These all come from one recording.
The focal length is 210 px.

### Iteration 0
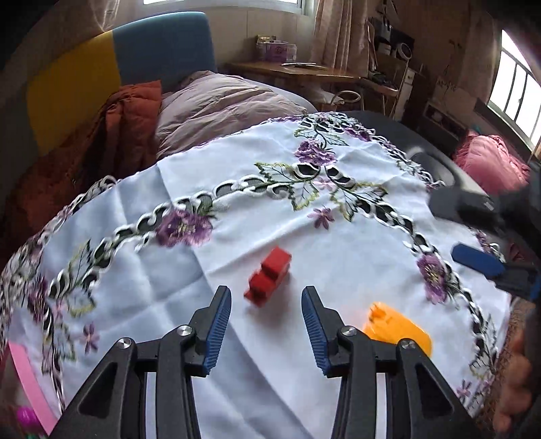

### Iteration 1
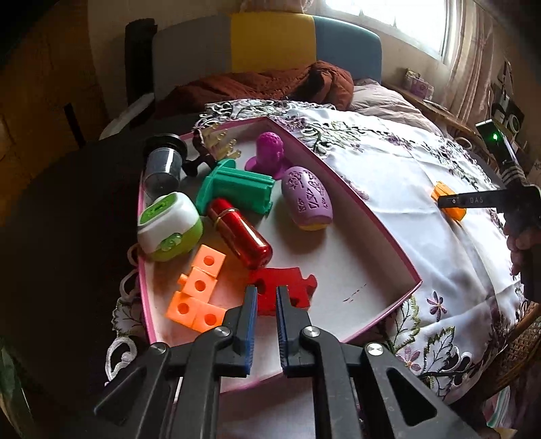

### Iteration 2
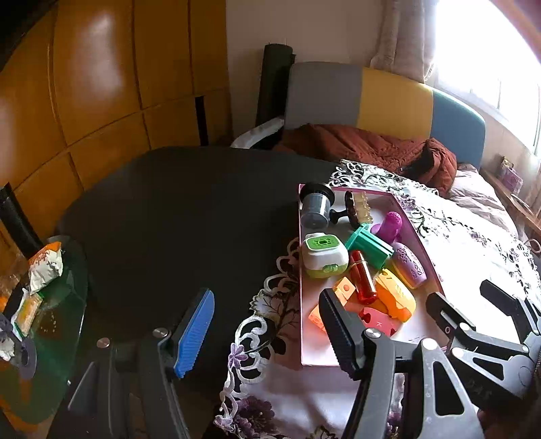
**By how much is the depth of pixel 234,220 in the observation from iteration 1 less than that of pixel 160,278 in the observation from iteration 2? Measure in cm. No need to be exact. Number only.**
9

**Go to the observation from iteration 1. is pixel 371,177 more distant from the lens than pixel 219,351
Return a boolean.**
True

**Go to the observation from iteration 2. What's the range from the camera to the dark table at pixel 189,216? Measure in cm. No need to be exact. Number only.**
35

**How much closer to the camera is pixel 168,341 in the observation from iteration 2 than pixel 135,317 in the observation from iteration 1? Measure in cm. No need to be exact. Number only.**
7

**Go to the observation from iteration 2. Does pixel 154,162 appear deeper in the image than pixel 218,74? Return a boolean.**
False

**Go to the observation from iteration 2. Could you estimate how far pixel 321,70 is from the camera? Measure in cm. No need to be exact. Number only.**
77

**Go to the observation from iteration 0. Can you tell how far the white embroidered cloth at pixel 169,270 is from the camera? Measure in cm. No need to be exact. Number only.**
17

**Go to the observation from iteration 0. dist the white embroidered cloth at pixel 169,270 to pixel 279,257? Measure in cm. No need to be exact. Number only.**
10

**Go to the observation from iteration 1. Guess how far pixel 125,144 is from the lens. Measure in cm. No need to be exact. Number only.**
32

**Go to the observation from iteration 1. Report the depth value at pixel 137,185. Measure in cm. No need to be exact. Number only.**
24

